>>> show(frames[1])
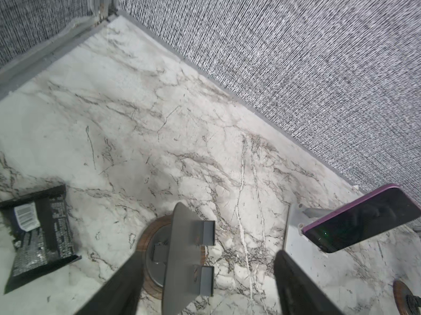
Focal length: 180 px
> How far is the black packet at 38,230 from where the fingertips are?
Around 0.179 m.
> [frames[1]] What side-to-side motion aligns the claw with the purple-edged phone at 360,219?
Right by 0.235 m.
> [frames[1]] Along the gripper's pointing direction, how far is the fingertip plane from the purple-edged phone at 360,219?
Around 0.142 m.
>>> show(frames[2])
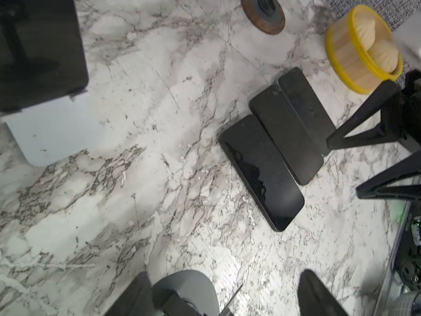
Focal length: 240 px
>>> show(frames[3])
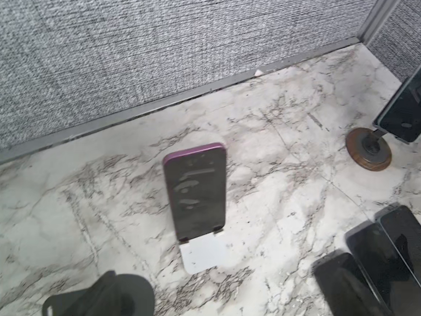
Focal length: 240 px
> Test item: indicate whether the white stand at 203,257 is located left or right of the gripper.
Left.
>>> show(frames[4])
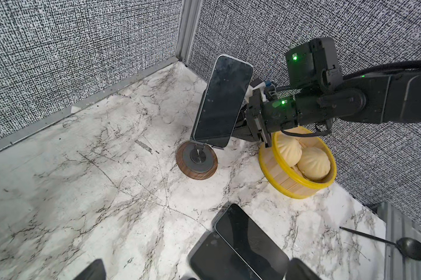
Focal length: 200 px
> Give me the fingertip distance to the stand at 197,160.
Around 0.330 m.
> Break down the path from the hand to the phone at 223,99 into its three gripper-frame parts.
Right by 0.054 m, then up by 0.019 m, then forward by 0.288 m.
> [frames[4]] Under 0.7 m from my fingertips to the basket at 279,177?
Yep.
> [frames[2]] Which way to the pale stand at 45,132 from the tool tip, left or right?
Left.
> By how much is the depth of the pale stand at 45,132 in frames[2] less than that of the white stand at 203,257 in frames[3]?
0.137 m.
